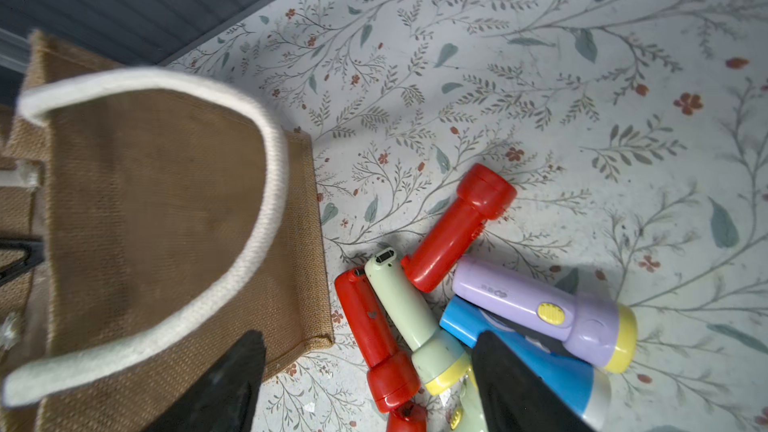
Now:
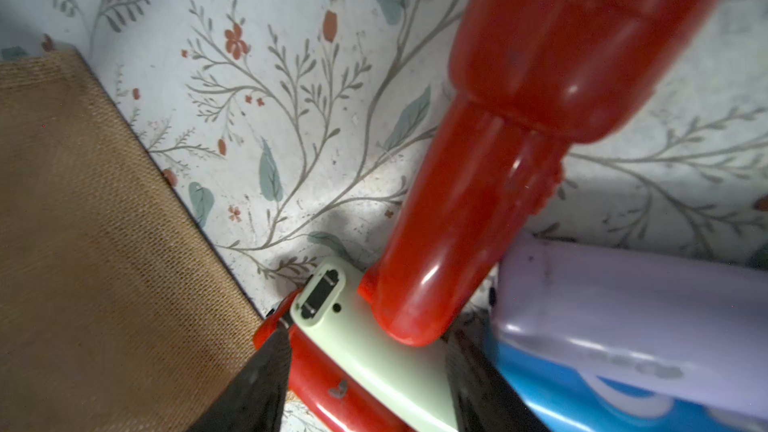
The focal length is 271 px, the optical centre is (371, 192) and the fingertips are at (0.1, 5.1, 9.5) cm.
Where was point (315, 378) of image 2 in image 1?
[360, 306]
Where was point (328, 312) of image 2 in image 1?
[386, 264]
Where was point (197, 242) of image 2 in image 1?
[315, 231]
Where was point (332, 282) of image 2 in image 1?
[391, 254]
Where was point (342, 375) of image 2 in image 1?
[374, 307]
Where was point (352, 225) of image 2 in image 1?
[401, 243]
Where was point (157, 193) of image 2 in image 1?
[310, 201]
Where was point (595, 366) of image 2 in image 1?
[482, 290]
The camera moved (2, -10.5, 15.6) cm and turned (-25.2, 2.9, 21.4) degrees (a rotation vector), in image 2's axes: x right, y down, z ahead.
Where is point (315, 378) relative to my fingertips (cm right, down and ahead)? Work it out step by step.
Match in image 1: (360, 306)
Lens distortion: small
Corrected for the turn = (360, 306) rotated by (25.2, -2.9, -21.4) degrees = (366, 182)
Disparity in y = 182 − 378 = -196 px
Pixels from centre = 182 − 192 = -10 px
Depth = (focal length × move down − pixels from centre × move ahead) / disparity = (271 × (-10.5) − (-10) × 15.6) / (-196) = (-2845.5 − (-156)) / (-196) = -2689.5 / (-196) = 13.7 cm
Right of the camera ≈ -2.8 cm
Down from the camera ≈ 8.8 cm
Offset = (right, down, depth) − fingertips = (-2.8, 8.8, 13.7) − (0.1, 5.1, 9.5) = (-2.9, 3.7, 4.2) cm
Is that point where the fingertips would close? no
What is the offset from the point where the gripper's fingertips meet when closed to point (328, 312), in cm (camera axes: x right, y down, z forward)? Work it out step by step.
Match in image 1: (386, 264)
Lens distortion: small
Corrected for the turn = (386, 264) rotated by (25.2, -2.9, -21.4) degrees = (375, 138)
Disparity in y = 138 − 312 = -174 px
Pixels from centre = 138 − 192 = -54 px
Depth = (focal length × move down − pixels from centre × move ahead) / disparity = (271 × (-10.5) − (-54) × 15.6) / (-174) = (-2845.5 − (-842.4)) / (-174) = -2003.1 / (-174) = 11.5 cm
Right of the camera ≈ -1.9 cm
Down from the camera ≈ 4.8 cm
Offset = (right, down, depth) − fingertips = (-1.9, 4.8, 11.5) − (0.1, 5.1, 9.5) = (-2.0, -0.3, 2.0) cm
Is that point where the fingertips would close? no
